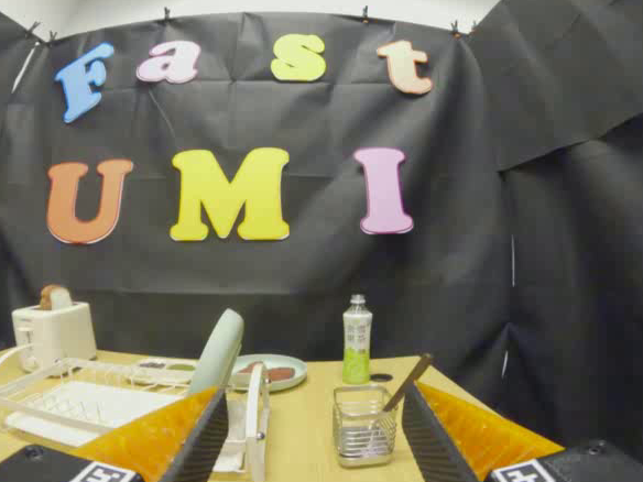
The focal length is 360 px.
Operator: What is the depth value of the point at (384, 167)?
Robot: Estimated at 42.2 inches.
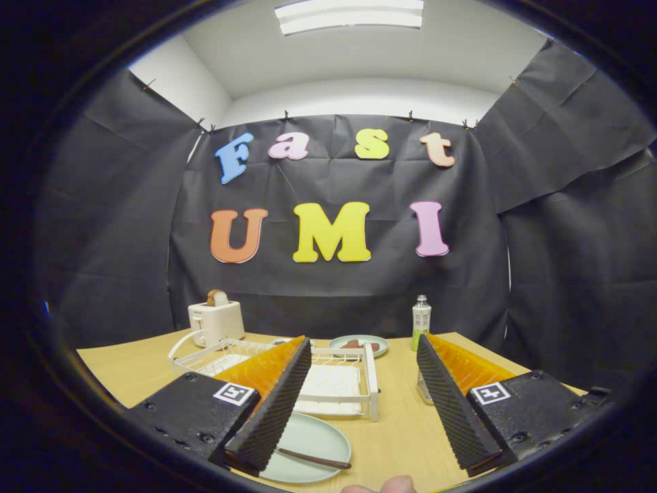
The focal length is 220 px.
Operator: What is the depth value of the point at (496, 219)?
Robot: Estimated at 35.0 inches.
